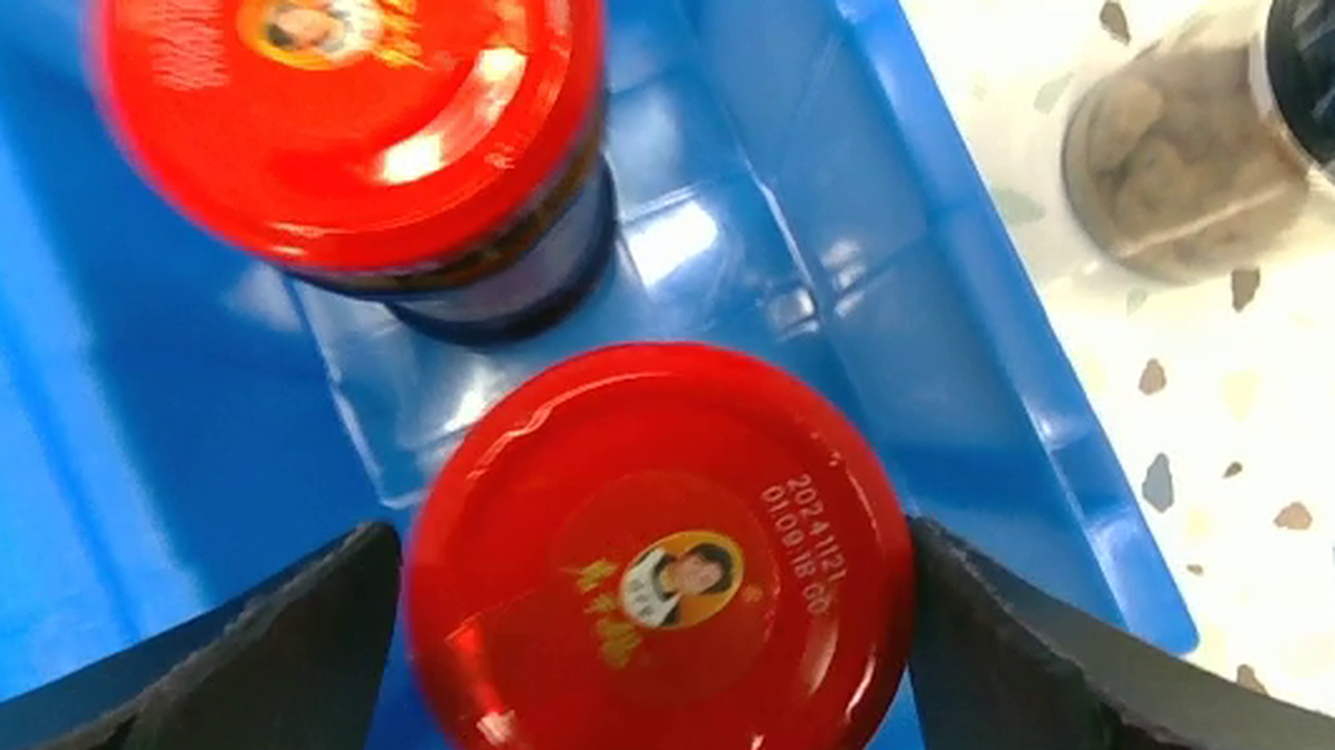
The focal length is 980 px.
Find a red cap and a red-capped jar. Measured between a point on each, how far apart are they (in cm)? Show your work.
Red cap: at (661, 583), depth ≈ 12.2 cm
Red-capped jar: at (347, 8), depth ≈ 12.5 cm
Difference in the image plane ≈ 8.3 cm
Depth difference = 12.5 - 12.2 = 0.3 cm
Total distance = sqrt(difference in the image plane^2 + depth difference^2) = sqrt(8.3^2 + 0.3^2) = 8.3 cm
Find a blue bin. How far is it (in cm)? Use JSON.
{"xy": [129, 420], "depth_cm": 15.0}
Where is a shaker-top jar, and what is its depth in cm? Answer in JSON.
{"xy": [1323, 94], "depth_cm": 17.6}
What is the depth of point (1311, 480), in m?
0.271
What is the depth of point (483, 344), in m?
0.250
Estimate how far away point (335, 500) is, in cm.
21.8
